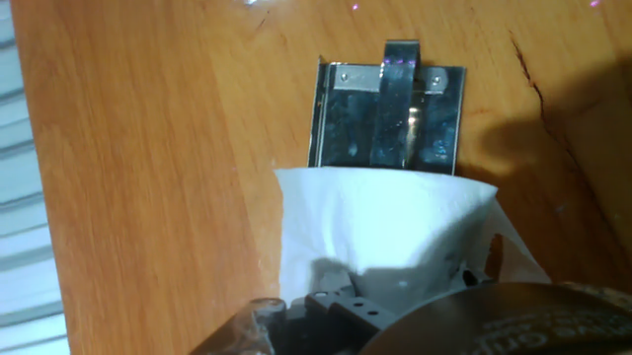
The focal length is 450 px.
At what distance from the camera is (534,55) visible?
0.309 meters

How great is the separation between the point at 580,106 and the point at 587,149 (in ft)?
0.095

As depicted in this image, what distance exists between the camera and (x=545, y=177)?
0.301 metres

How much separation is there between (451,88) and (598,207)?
124mm

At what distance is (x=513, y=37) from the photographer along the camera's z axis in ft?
1.024

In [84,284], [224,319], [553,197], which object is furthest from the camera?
[84,284]

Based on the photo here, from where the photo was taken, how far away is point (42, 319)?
1.174ft

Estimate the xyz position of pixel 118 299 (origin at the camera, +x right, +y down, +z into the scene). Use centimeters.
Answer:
(-15.7, 9.2, 34.8)

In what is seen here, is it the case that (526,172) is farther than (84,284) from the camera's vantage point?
No

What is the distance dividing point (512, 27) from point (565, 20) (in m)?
0.035

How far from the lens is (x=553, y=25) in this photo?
308 mm

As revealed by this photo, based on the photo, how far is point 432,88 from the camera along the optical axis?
31.2cm

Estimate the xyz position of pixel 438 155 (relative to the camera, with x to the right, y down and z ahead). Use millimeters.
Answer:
(80, -17, 308)

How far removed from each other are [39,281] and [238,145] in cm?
19.8

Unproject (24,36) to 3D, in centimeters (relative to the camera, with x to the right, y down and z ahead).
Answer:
(-25.4, -12.2, 38.1)

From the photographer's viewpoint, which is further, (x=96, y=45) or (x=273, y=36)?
(x=96, y=45)

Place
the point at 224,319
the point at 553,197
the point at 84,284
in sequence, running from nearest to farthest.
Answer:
the point at 553,197
the point at 224,319
the point at 84,284

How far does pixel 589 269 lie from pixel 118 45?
15.12 inches

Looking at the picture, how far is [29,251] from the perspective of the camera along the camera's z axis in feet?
1.197

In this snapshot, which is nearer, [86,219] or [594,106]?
[594,106]

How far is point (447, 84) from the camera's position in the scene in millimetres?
311

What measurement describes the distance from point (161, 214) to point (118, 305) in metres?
0.077

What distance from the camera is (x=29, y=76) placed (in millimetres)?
377
